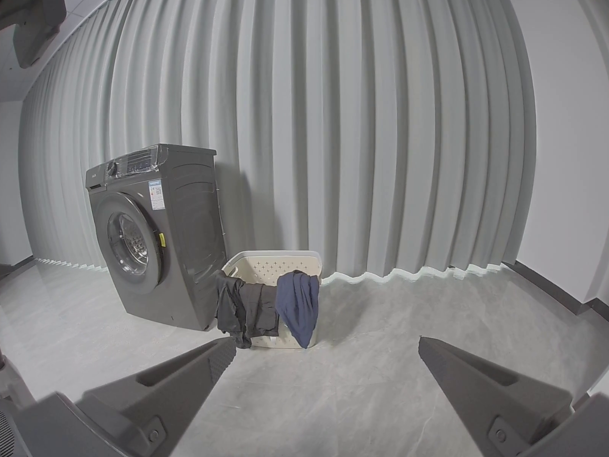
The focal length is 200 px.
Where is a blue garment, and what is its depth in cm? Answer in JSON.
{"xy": [296, 304], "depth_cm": 61.1}
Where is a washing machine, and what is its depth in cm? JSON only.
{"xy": [154, 203], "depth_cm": 60.2}
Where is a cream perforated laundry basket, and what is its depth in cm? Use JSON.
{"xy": [250, 265], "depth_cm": 89.9}
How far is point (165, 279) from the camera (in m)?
0.714
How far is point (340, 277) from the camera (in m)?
1.336
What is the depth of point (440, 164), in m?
1.102
